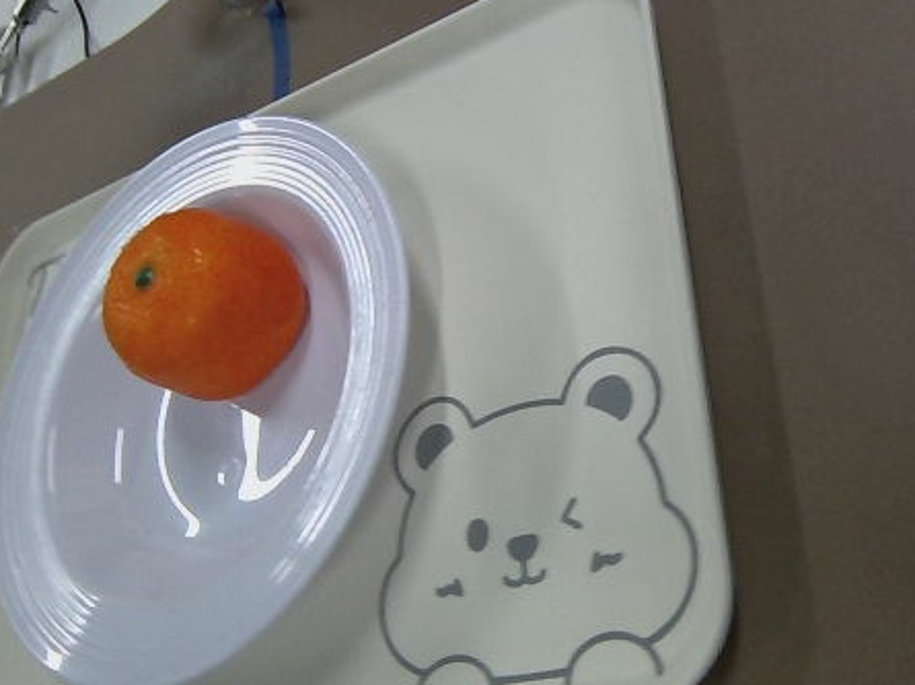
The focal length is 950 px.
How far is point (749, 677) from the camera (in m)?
0.256
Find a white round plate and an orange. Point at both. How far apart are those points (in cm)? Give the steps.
White round plate: pixel (188, 632), depth ≈ 35.3 cm
Orange: pixel (204, 303), depth ≈ 34.0 cm
Difference in the image plane ≈ 12.3 cm
Depth difference = 35.3 − 34.0 = 1.3 cm
Distance = √(difference in the image plane² + depth difference²) = √(12.3² + 1.3²) = 12.4 cm
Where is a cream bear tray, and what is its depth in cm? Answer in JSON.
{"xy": [576, 177], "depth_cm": 34.0}
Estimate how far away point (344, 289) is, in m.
0.370
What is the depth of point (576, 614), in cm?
28.6
